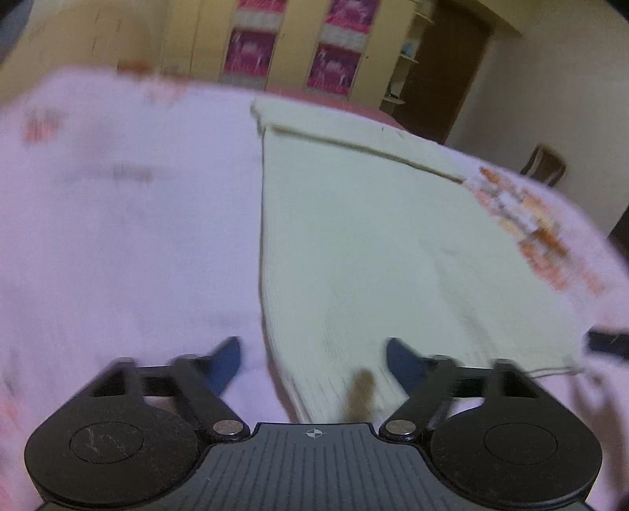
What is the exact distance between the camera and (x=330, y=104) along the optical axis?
176.6 cm

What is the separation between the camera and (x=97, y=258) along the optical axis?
0.157 m

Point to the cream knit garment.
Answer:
[374,244]

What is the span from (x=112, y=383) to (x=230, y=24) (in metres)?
2.750

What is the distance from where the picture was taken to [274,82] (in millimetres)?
2219

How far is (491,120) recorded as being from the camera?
2.600 m

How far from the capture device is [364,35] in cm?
196.2

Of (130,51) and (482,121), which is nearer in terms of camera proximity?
(130,51)

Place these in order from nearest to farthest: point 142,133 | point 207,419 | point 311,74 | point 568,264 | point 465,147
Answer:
1. point 207,419
2. point 142,133
3. point 568,264
4. point 311,74
5. point 465,147

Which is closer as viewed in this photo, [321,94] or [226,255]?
[226,255]

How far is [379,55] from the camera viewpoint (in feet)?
6.954

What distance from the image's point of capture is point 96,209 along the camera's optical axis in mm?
180

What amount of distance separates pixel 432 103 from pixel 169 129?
3.573 meters

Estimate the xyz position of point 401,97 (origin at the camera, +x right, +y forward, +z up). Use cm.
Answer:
(99.2, 287.2, 197.9)

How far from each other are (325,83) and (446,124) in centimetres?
179.4

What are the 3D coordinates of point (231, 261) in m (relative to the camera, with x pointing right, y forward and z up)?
(-0.059, 0.198, 0.005)

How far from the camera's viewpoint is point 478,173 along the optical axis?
1.797 feet

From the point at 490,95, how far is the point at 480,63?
49.2 cm
